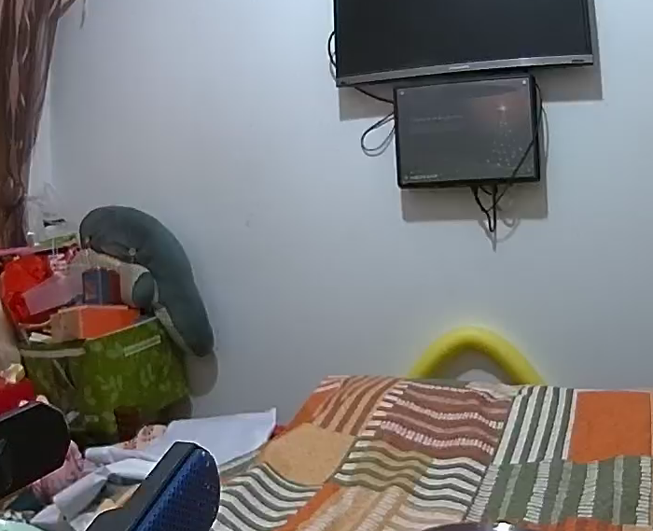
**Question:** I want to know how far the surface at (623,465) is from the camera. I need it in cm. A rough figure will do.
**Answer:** Somewhere near 61 cm.

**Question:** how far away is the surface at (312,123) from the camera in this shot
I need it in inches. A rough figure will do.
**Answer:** It's about 68 in away.

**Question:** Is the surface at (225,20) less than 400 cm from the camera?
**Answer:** yes

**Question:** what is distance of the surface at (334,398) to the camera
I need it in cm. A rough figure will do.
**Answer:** It's about 94 cm away.

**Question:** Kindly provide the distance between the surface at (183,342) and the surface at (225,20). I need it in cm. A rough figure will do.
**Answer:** About 108 cm, straight-line.

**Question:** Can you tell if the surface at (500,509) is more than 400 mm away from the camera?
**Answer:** yes

